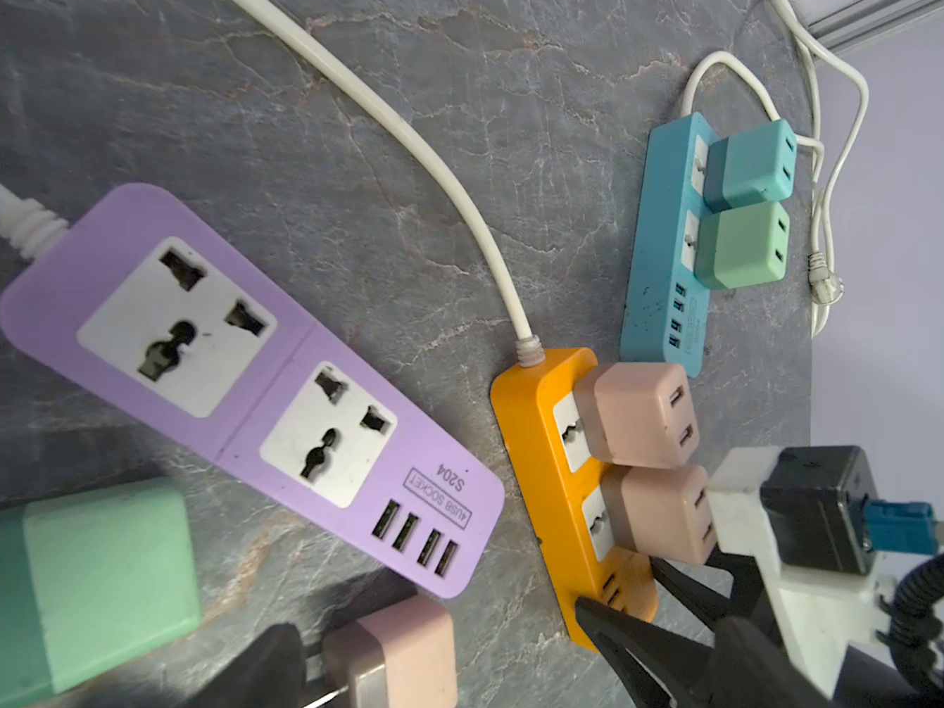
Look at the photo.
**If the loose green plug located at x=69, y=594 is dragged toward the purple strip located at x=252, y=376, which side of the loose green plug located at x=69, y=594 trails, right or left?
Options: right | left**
left

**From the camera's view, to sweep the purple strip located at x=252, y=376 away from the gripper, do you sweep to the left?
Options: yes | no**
yes

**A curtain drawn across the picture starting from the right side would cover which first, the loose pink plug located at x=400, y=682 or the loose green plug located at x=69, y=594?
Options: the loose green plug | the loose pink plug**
the loose pink plug

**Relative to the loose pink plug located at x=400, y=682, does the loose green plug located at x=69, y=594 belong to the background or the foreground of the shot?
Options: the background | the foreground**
the foreground

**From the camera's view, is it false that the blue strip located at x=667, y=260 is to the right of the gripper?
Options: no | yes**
no

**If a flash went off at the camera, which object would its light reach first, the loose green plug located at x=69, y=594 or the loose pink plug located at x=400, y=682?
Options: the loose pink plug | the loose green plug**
the loose green plug

